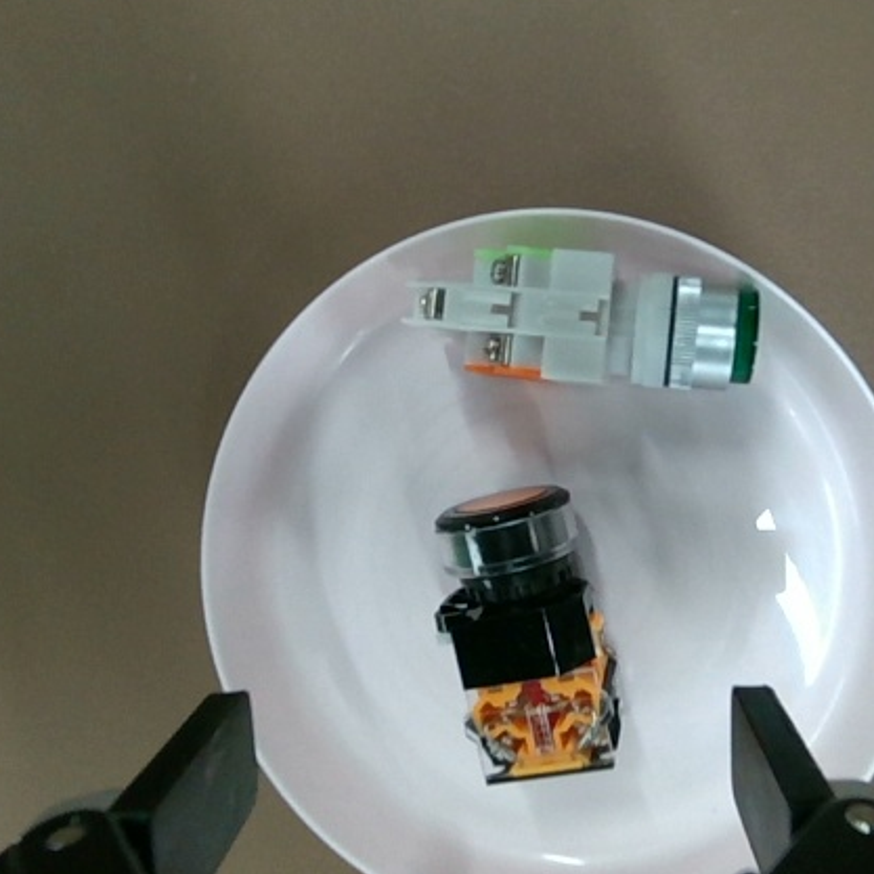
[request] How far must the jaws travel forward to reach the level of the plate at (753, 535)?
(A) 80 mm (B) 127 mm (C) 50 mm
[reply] C
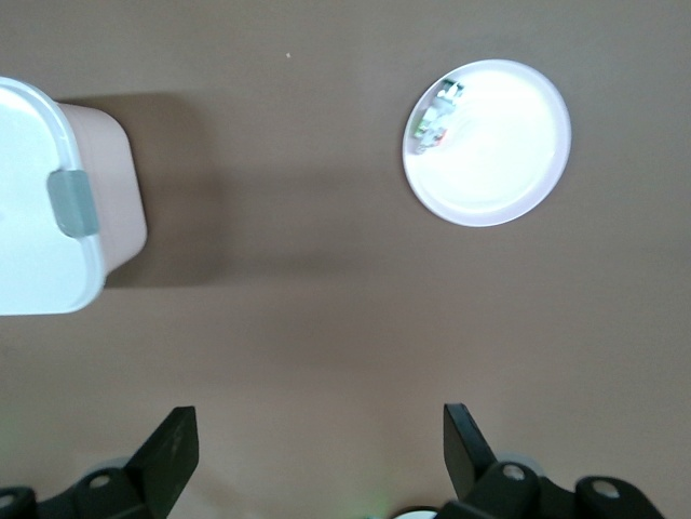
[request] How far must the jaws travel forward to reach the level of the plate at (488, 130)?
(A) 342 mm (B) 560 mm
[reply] A
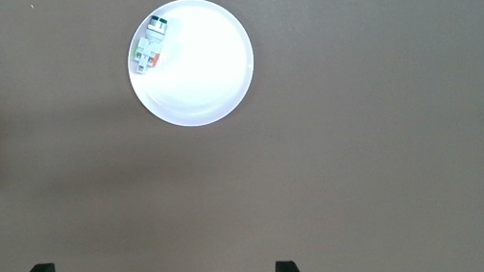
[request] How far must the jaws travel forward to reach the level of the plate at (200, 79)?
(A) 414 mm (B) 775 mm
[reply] A
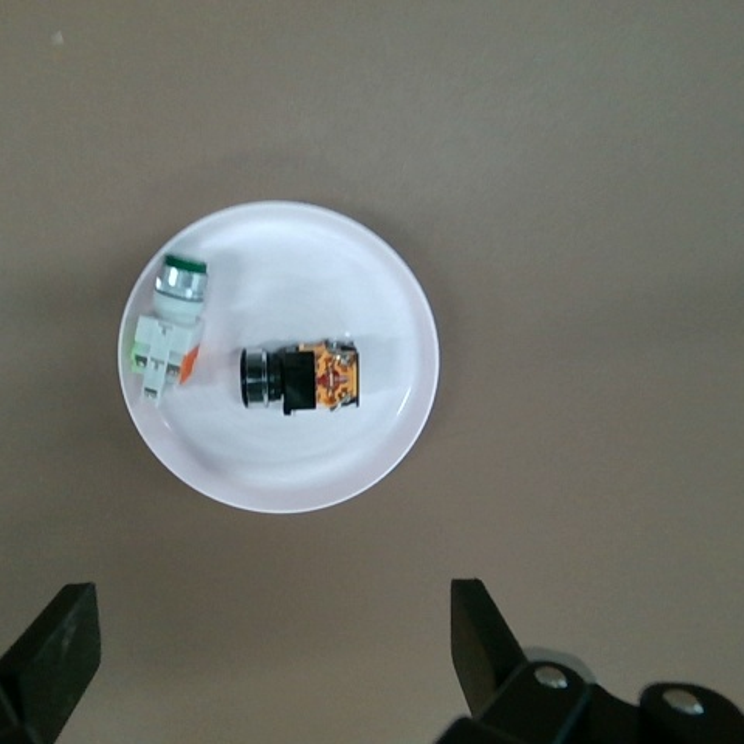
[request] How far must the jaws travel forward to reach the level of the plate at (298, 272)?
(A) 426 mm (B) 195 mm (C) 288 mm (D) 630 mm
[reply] B
